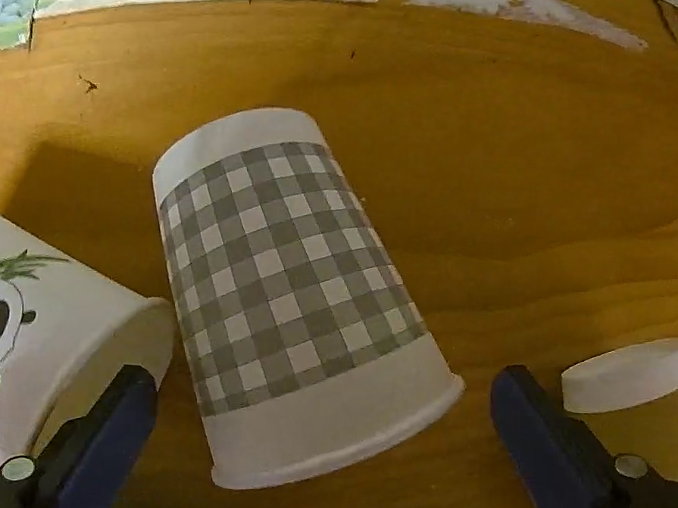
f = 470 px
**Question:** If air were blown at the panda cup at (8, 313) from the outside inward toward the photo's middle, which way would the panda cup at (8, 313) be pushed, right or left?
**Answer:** right

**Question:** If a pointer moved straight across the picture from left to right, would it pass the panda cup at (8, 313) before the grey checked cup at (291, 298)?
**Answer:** yes

